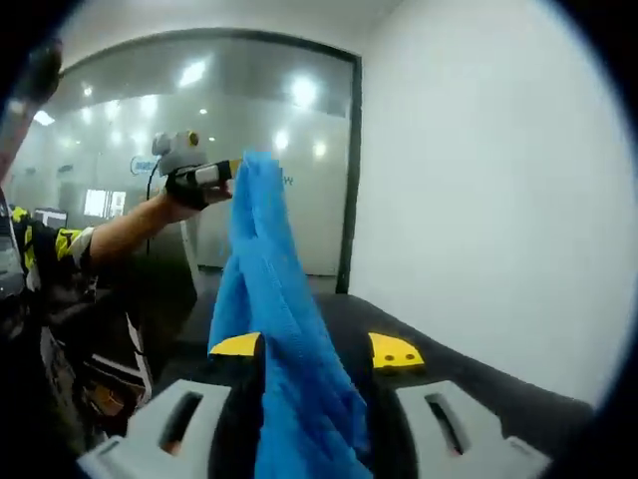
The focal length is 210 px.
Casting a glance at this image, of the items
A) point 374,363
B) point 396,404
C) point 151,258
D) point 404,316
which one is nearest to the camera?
point 396,404

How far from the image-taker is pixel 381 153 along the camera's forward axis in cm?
89.4

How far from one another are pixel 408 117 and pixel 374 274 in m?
0.696

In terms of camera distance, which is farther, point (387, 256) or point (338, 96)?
point (338, 96)

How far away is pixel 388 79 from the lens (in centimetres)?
81.5

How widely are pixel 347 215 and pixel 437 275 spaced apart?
2.057ft

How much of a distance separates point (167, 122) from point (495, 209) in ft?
4.600

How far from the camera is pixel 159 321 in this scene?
2.713 feet

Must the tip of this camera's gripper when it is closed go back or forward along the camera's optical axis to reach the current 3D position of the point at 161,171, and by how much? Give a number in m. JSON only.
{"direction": "forward", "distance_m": 0.121}

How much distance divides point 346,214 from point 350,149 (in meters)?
0.374

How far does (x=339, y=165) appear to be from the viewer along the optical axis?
109.5cm

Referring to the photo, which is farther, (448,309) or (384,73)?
(384,73)

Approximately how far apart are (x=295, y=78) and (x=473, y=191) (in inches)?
44.23

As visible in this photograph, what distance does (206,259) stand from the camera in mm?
929

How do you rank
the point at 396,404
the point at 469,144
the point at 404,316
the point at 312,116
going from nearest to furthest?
the point at 396,404
the point at 469,144
the point at 404,316
the point at 312,116

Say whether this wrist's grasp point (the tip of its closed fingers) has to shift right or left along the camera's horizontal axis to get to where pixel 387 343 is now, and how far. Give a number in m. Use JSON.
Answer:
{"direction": "right", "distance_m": 0.023}

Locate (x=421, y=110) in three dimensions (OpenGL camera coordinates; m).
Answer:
(0.400, 0.495, -0.630)

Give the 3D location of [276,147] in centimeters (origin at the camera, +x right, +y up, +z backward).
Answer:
(-20.6, 46.2, -98.1)

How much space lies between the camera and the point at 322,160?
1062 millimetres

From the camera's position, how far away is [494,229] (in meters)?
0.386

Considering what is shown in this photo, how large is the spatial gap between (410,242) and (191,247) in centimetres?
95.8

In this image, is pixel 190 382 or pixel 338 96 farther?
pixel 338 96

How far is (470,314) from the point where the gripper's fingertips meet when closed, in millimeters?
516

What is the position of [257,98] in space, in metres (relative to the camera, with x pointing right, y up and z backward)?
(-0.324, 0.761, -0.926)

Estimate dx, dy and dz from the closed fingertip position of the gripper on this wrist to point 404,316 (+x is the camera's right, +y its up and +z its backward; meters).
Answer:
(0.301, -0.225, -0.549)

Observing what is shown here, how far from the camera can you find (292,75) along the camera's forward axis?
97.4 centimetres

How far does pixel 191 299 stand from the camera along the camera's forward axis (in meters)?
0.898
